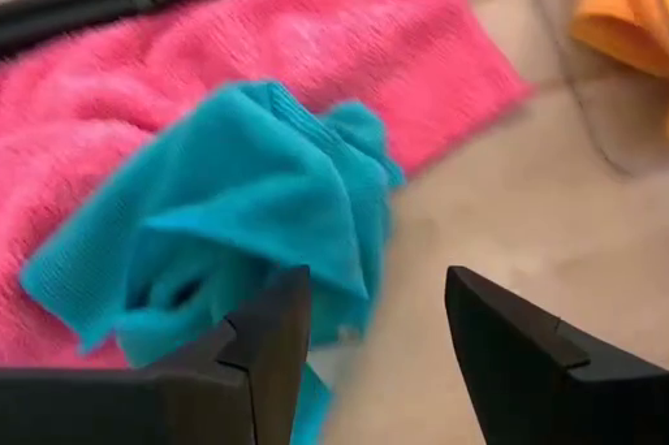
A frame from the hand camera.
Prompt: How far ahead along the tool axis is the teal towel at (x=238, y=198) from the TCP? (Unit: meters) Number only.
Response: 0.041

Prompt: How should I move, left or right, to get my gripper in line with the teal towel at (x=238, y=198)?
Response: left

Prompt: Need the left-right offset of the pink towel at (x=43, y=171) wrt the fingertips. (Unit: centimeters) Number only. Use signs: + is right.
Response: -14.3

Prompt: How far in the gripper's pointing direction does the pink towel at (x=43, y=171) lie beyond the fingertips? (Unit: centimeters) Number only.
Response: 8.2

